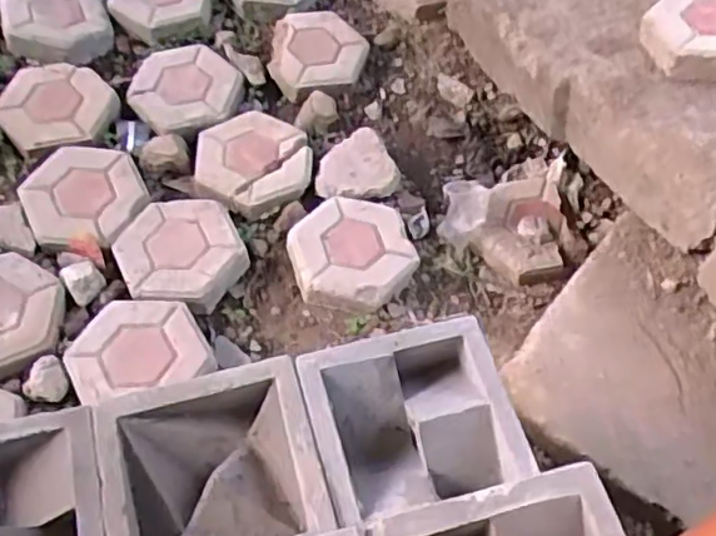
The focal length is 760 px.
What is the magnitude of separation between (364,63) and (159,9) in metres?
0.411

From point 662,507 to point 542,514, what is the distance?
48.5 cm

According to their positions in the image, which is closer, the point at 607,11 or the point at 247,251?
the point at 247,251

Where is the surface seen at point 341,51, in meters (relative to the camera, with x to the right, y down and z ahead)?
(-0.033, -0.419, 1.466)

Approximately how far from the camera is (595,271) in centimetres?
121.2

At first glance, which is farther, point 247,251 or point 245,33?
point 245,33

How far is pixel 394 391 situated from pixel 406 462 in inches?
2.85

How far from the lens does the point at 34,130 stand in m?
1.292

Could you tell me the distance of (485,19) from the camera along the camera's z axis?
4.607ft

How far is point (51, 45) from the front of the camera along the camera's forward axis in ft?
4.580

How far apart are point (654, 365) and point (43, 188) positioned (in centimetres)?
100.7

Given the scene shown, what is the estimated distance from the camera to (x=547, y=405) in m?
1.073

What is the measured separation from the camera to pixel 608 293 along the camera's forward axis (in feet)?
3.896

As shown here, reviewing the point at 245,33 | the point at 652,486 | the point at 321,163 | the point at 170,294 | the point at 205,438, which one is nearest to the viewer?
the point at 205,438

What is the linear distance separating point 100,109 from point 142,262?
12.42 inches

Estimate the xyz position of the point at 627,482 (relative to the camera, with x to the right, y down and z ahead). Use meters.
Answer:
(0.365, 0.290, 1.022)

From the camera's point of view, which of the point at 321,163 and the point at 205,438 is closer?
the point at 205,438

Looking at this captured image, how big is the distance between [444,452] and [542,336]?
0.443 meters

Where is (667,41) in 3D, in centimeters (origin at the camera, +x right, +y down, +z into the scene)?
(49.3, -36.0, 120.4)

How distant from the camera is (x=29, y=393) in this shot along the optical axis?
1098 millimetres

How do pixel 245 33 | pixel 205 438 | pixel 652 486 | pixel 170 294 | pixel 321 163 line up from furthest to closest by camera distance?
pixel 245 33, pixel 321 163, pixel 170 294, pixel 652 486, pixel 205 438

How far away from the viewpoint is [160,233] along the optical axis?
4.054 feet

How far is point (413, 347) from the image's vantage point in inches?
30.96
